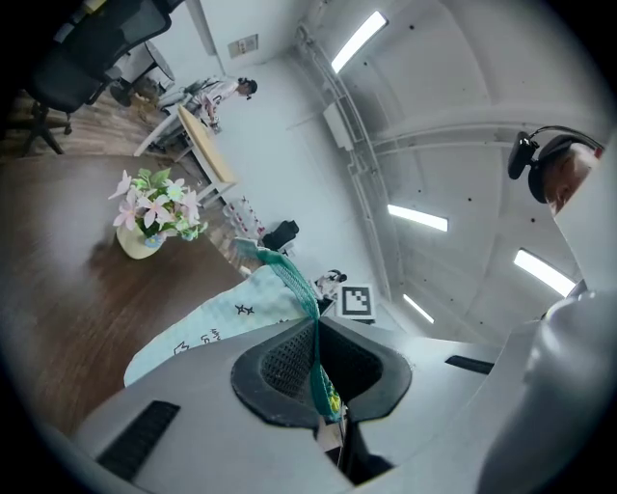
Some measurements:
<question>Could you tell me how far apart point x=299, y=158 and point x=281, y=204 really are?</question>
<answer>1.08 m</answer>
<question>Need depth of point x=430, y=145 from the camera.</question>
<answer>1.58 m</answer>
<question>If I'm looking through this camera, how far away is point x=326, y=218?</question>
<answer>3.61 m</answer>
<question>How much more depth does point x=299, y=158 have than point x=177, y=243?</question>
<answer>2.54 m</answer>
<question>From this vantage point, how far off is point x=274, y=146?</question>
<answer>2.66 m</answer>
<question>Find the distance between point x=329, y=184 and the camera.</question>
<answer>3.32 m</answer>
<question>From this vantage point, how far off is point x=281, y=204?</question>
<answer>3.17 m</answer>
